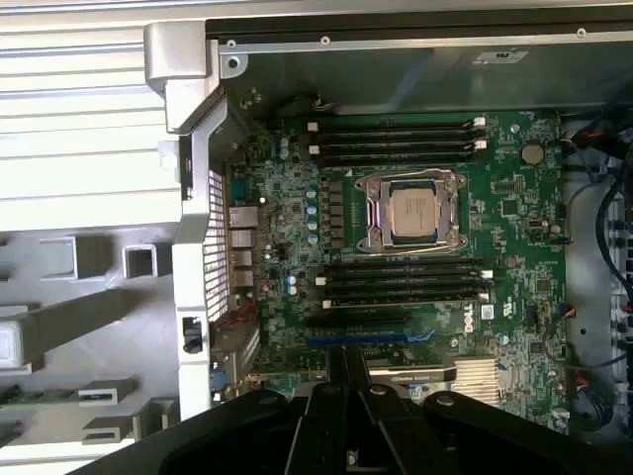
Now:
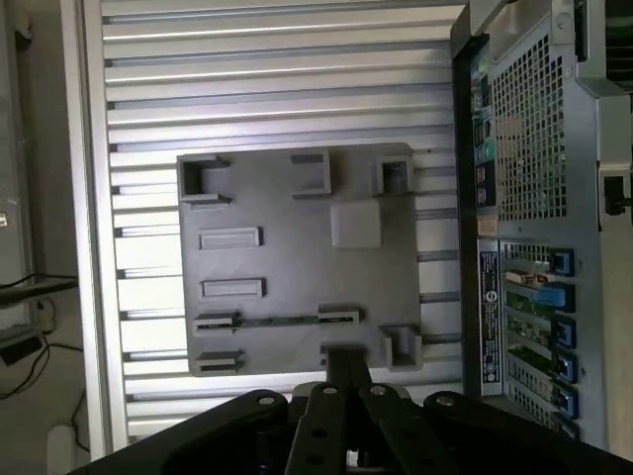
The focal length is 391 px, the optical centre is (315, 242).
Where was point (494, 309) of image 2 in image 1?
hidden
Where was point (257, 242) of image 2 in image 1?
hidden
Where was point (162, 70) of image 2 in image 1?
out of view
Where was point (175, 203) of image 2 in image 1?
out of view
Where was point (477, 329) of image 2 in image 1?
hidden
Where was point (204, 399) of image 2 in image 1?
out of view
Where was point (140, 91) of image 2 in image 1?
out of view
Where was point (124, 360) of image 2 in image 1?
out of view
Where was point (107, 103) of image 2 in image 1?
out of view
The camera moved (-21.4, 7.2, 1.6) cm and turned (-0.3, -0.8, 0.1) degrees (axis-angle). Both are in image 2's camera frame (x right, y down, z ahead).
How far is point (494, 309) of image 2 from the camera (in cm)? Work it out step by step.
Match in image 1: hidden, so can't triangulate
Depth ≈ 34.7 cm
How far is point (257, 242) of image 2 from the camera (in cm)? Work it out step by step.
Match in image 1: hidden, so can't triangulate
Depth ≈ 35.0 cm
